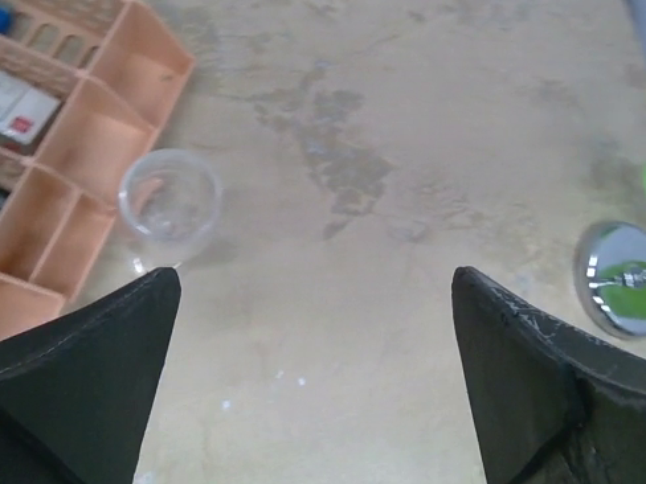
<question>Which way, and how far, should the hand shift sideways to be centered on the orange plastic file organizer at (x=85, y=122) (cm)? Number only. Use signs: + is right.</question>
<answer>-21.4</answer>
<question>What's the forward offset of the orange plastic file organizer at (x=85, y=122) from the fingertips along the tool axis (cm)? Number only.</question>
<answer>26.5</answer>
